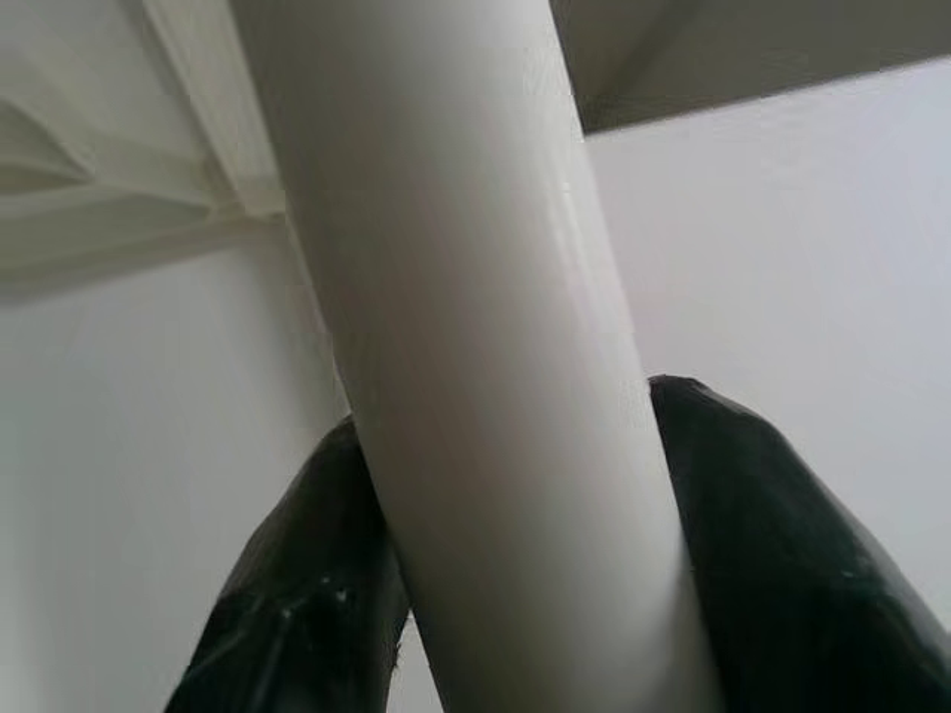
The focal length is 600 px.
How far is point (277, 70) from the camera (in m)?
0.063
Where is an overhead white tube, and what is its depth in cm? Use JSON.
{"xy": [421, 118], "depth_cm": 5.9}
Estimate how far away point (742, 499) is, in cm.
6.3
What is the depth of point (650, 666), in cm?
6.0
